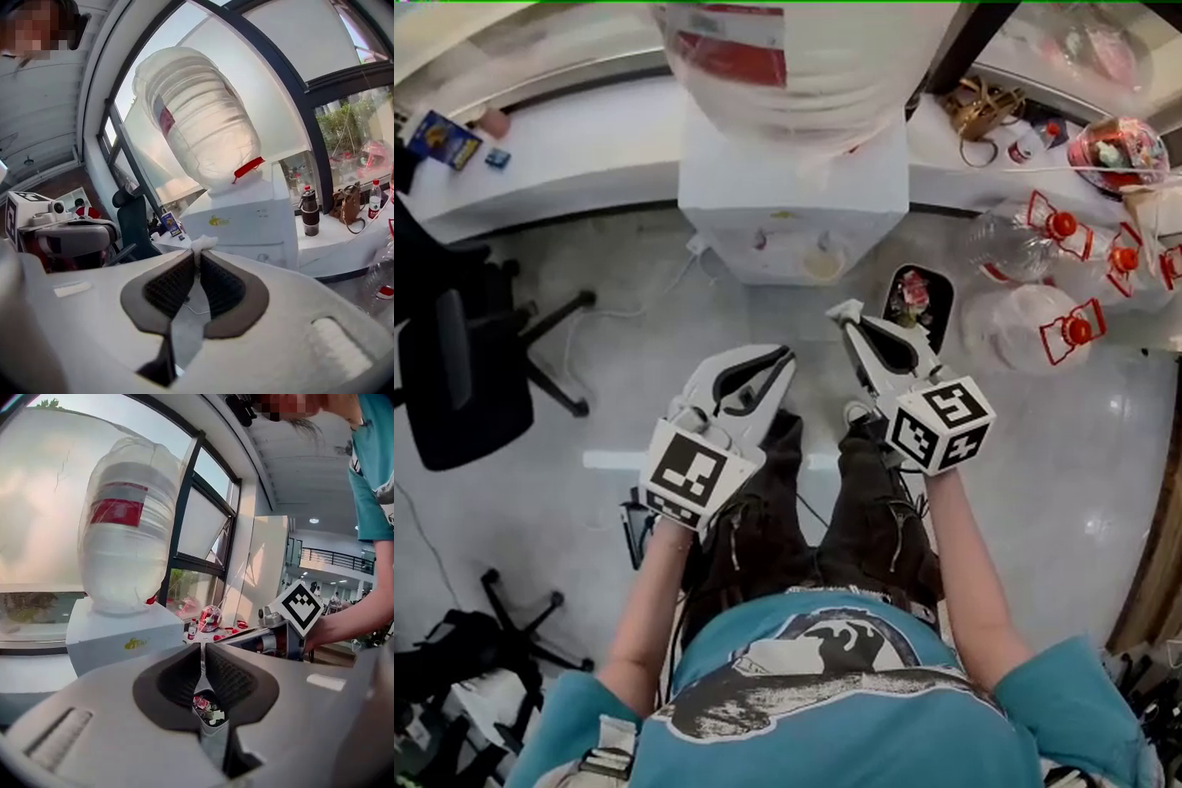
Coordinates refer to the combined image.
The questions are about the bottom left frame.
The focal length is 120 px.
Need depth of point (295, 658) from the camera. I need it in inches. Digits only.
4.5
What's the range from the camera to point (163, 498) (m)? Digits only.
0.236
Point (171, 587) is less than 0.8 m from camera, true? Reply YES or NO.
NO
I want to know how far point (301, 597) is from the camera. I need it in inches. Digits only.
5.3
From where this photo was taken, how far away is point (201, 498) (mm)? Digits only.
1004
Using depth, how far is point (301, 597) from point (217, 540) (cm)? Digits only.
152.2
